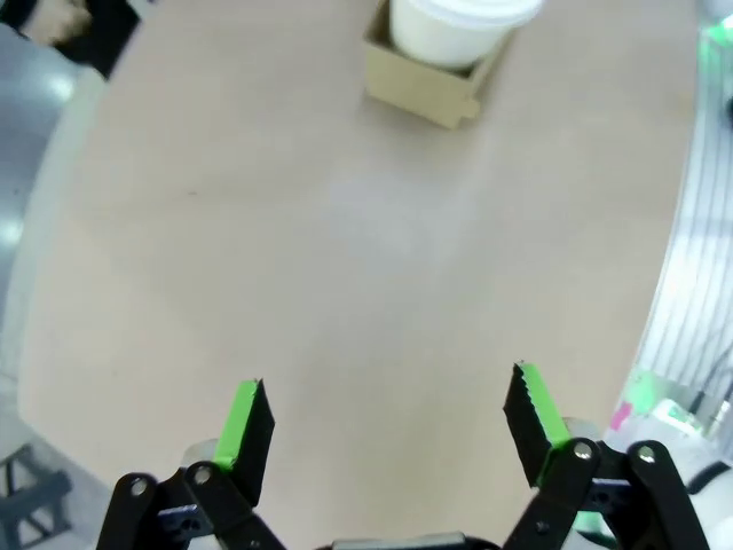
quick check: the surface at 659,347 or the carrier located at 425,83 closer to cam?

It's the carrier located at 425,83.

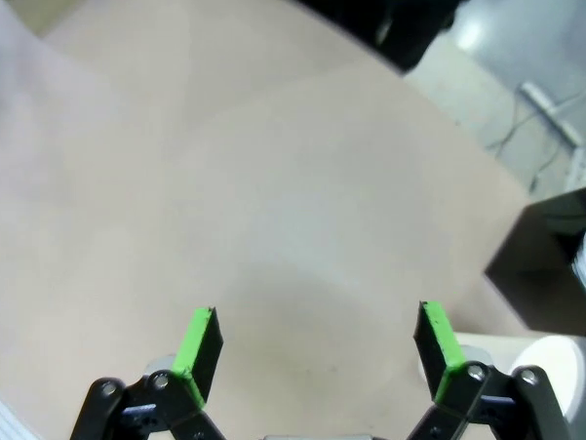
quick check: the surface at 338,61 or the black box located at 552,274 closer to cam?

It's the black box located at 552,274.

